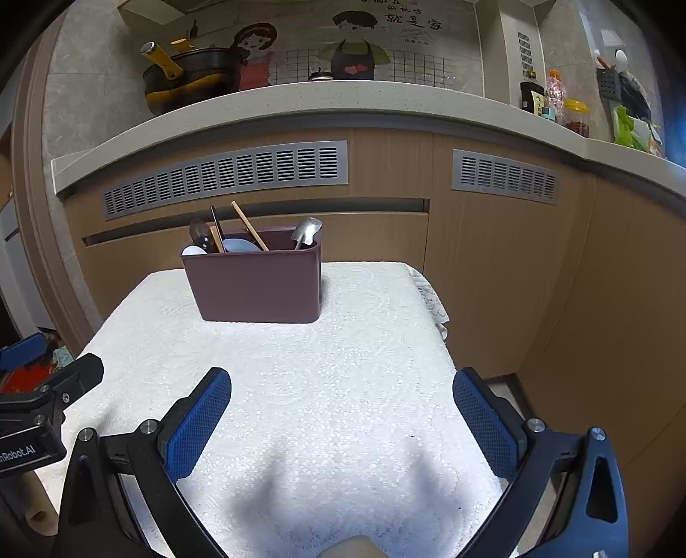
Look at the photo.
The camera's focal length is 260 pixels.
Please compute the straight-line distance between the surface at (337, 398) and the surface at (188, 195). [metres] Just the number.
0.456
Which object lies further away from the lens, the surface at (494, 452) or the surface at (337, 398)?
surface at (337, 398)
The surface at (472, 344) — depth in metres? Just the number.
0.637
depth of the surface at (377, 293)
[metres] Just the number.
0.405
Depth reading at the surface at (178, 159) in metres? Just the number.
0.392
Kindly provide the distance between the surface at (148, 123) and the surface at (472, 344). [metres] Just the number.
0.911
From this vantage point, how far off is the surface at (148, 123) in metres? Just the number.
0.324
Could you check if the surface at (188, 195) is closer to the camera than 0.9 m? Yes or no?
yes
